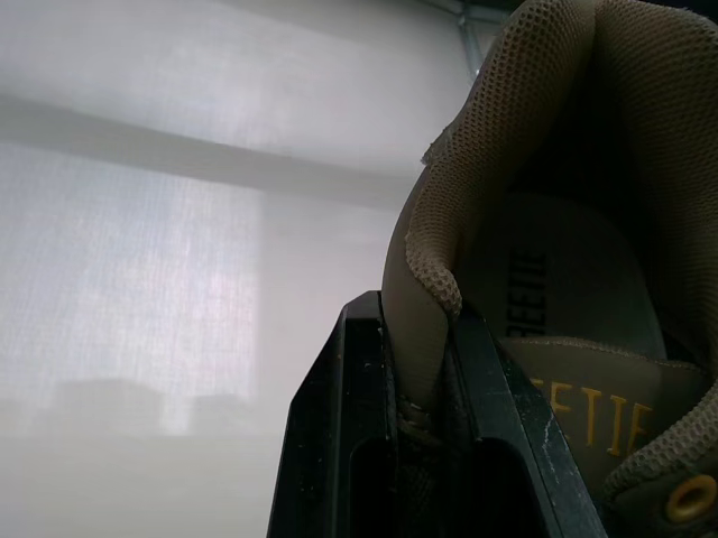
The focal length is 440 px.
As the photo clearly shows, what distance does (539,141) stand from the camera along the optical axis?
8.3 cm

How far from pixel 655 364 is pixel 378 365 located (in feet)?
0.205

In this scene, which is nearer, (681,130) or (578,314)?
(681,130)

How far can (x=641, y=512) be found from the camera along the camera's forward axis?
0.229ft

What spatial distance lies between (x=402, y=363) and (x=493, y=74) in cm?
5.0

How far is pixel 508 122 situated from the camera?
0.074 meters

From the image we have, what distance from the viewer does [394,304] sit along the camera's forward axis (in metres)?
0.072

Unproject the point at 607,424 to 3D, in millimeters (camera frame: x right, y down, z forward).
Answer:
(47, 30, 84)

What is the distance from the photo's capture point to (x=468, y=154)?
0.075 m

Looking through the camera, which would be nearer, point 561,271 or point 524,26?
point 524,26

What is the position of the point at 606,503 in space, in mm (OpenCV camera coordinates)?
(41, 39, 73)

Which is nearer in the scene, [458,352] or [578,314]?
[458,352]

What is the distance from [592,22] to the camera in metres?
0.077

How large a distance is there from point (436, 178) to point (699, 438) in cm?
5.8

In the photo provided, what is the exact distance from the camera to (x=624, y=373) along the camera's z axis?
88 mm

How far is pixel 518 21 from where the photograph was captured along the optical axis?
70 mm

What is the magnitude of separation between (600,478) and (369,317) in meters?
0.051

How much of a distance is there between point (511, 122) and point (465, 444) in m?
0.052

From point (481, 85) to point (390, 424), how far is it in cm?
5.6

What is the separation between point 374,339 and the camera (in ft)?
0.232

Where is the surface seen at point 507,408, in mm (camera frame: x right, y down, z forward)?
(21, 20, 62)
